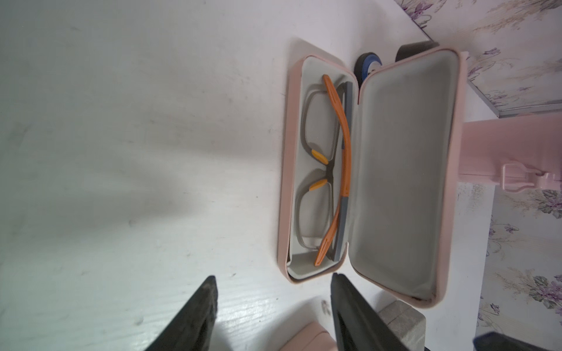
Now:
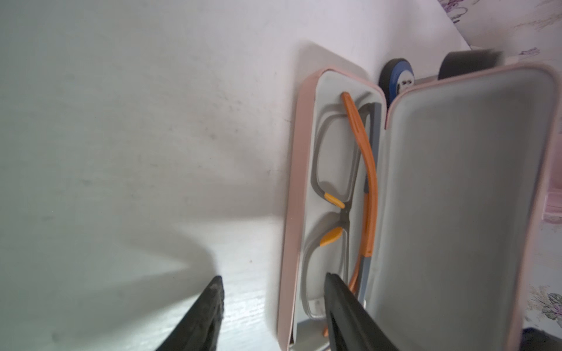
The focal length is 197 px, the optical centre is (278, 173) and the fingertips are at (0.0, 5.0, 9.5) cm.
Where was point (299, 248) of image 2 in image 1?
[292, 189]
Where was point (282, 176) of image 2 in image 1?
[279, 135]
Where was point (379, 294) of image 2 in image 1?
[359, 236]
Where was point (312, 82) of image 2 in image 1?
[299, 63]
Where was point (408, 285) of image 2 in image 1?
[378, 222]
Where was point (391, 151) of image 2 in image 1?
[363, 122]
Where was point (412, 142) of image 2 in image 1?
[377, 113]
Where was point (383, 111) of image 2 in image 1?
[354, 89]
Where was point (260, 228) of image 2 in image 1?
[263, 173]
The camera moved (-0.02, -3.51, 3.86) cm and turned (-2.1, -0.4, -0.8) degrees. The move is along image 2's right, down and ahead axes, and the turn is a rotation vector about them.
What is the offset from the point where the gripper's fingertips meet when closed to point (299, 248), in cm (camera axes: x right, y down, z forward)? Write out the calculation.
Match in image 1: (292, 189)
Lens distortion: small
Corrected for the turn = (292, 189) rotated by (2.1, 0.4, 0.8) degrees = (293, 182)
Parallax in y = 182 - 248 = -66 px
Pixels from centre = 182 - 173 = 9 px
Depth = (focal length * move down - pixels from centre * move ahead) / parallax = (197 * (-3.51) - 9 * 3.86) / (-66) = (-691.47 - 34.74) / (-66) = -726.21 / (-66) = 11.0 cm
Right of the camera ~ 1.2 cm
Down from the camera ~ 3.9 cm
From the fingertips = (right, down, depth) - fingertips = (1.2, 3.9, 11.0) - (0.0, 5.0, 9.5) = (1.2, -1.1, 1.5) cm
Would closing now pinch that exact spot? no
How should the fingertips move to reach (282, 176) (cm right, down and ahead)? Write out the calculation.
Match in image 1: (279, 135)
Lens distortion: small, but non-square pixels can throw off triangulation
Estimated depth ~ 11.5 cm
Right of the camera = (x - centre x) * depth / focal length = (282 - 278) * 11.5 / 197 = 0.2 cm
Down from the camera = (y - centre y) * depth / focal length = (176 - 173) * 11.5 / 197 = 0.2 cm
From the fingertips = (right, down, depth) - fingertips = (0.2, 0.2, 11.5) - (0.0, 5.0, 9.5) = (0.2, -4.8, 2.0) cm
Would closing now pinch that exact spot? no
